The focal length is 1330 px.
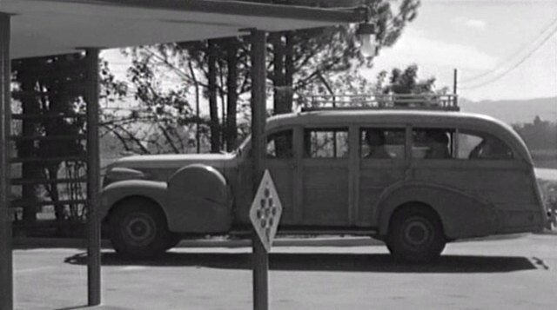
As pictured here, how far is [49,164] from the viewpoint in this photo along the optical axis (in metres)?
15.9

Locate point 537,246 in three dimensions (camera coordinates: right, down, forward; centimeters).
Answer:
(441, 156, 2262)

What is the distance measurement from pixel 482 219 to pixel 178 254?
488cm

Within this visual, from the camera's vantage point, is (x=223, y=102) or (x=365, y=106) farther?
(x=223, y=102)

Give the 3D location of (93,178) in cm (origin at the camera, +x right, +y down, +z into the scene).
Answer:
(-189, 24, 1355)

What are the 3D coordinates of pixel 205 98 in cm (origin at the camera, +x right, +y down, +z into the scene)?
(-152, -119, 2786)

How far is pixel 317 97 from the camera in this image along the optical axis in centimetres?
1983

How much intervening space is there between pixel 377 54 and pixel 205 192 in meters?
11.4

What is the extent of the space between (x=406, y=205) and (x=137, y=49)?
10.8 meters

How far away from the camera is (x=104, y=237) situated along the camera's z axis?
73.5ft

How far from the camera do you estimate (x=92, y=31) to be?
12.1 m

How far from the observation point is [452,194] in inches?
726

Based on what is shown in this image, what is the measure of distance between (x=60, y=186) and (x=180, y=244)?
223 centimetres

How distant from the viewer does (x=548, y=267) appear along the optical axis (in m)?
18.8

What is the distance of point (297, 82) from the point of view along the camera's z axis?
2861 centimetres

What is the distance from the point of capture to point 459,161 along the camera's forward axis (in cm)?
1856

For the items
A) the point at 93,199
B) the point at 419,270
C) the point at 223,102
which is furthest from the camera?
the point at 223,102

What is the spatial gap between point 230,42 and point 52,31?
15364 millimetres

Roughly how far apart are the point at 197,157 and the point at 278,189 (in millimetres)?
1640

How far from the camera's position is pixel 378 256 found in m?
20.2

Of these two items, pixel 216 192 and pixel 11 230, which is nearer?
pixel 11 230

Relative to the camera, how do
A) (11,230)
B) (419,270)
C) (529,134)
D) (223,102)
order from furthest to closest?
1. (529,134)
2. (223,102)
3. (419,270)
4. (11,230)

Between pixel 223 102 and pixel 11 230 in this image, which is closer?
pixel 11 230
